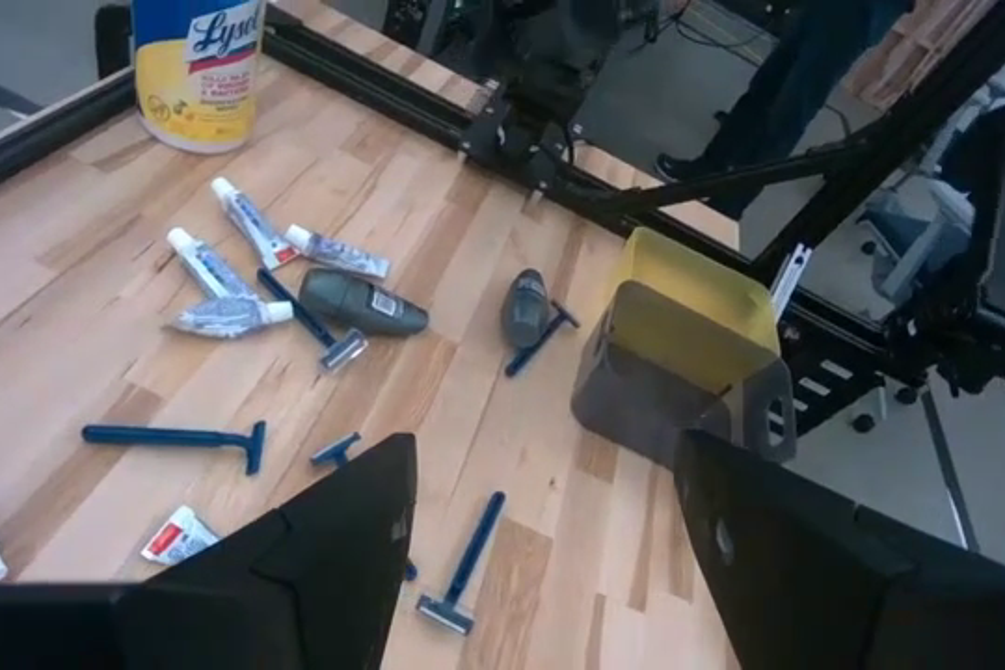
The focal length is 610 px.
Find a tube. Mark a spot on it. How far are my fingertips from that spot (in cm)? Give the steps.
Where the fingertips would meet: at (554, 446), depth: about 11.0 cm
Tube: at (274, 248), depth: about 55.1 cm
Forward = object depth - fingertip depth = 55.1 - 11.0 = 44.1 cm
Right of the fingertips: about -21.6 cm
Down from the fingertips: about -10.4 cm
Distance = sqrt(forward^2 + right^2 + down^2) = sqrt(44.1^2 + (-21.6)^2 + (-10.4)^2) = 50.2 cm
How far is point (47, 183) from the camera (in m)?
0.515
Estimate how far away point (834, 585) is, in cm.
6.5
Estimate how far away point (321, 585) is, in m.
0.062
